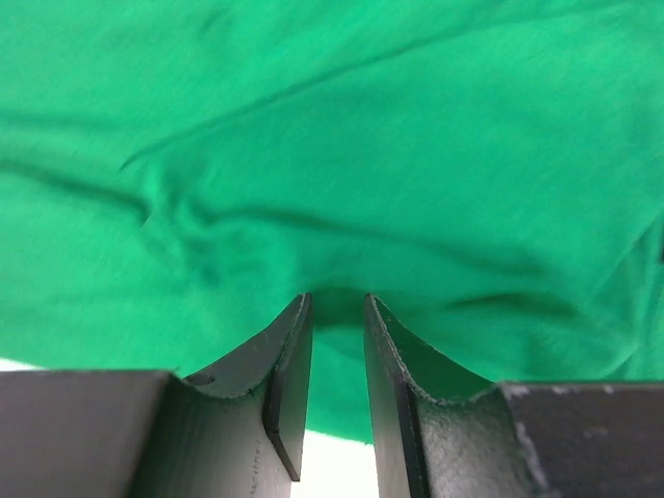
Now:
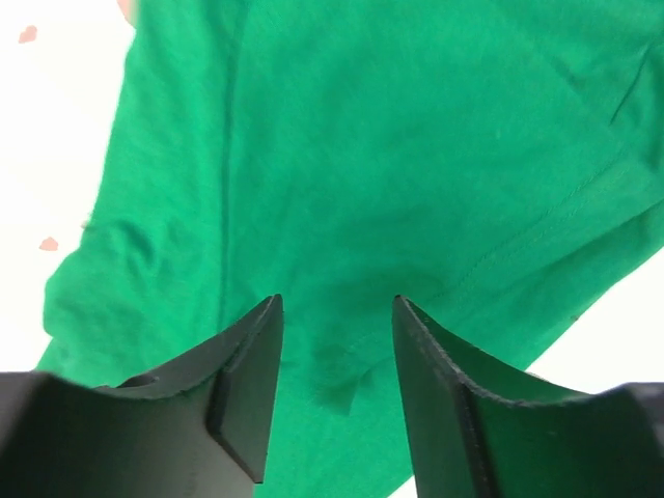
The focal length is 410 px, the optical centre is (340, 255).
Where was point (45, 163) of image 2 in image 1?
out of view
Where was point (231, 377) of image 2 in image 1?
on the gripper
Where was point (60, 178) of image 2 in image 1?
out of view
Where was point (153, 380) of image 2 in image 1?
on the gripper
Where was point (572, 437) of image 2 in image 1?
on the gripper
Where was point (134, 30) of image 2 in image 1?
out of view
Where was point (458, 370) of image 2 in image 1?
on the gripper
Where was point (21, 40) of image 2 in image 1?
out of view
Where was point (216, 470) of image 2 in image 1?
on the gripper
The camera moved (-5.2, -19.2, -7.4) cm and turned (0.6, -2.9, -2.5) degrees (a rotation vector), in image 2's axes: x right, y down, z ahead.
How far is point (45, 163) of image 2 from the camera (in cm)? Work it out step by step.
Same point in image 1: out of view, so can't triangulate
Estimated depth ≈ 21.6 cm
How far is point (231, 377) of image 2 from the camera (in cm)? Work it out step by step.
Same point in image 1: it moves with the camera, so can't triangulate
Estimated depth ≈ 7.8 cm
